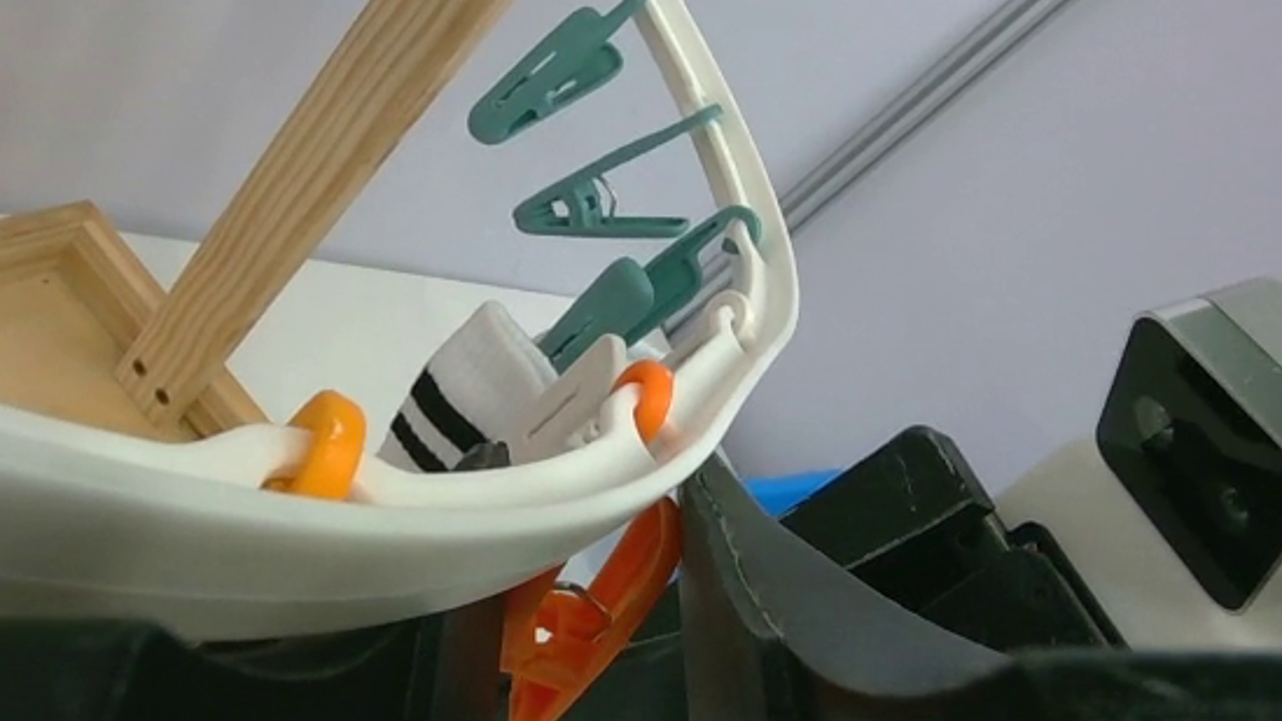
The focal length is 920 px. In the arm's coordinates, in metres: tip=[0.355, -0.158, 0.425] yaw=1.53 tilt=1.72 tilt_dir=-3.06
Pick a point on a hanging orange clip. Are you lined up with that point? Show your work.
Hanging orange clip: pixel (584, 631)
Spot straight below the gripper: (589, 466)
Error right in the picture ≈ 0.010 m
Error up in the picture ≈ -0.019 m
Picture right, in the arm's axes = (cos(yaw), sin(yaw)) = (cos(1.53), sin(1.53)) = (0.041, 0.999)
Picture up, in the arm's axes = (-sin(yaw), cos(yaw)) = (-0.999, 0.041)
Move = error right × picture right + error up × picture up = 0.010 × (0.041, 0.999) + (-0.019) × (-0.999, 0.041) = (0.019, 0.009) m
New position = tip + move = (0.355, -0.158) + (0.019, 0.009) = (0.374, -0.149) m
Length of the move = √(0.019² + 0.009²) = 0.021 m
Lined up (within 0.02 m)? 0.021 ≥ 0.02, so no
